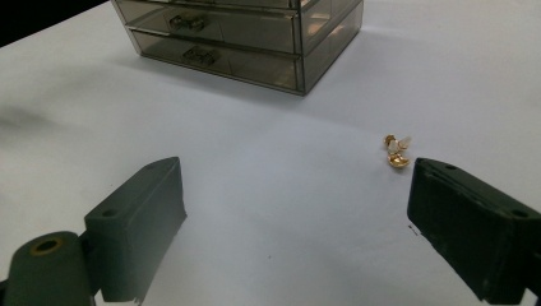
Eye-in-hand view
Prompt: The surface at (539, 83) nearer to the lens than the surface at (310, 200)? Yes or no?
Response: No

Prompt: Is the surface at (153, 151) or is the surface at (197, 42) the farther one from the camera?
Response: The surface at (197, 42)

Prompt: Is the distance from the camera to the surface at (88, 97) smaller than the distance from the camera to the surface at (415, 64)? Yes or no?
Response: No

Prompt: Is it more than 0.61 m from the camera to the surface at (88, 116)? Yes or no?
Response: No

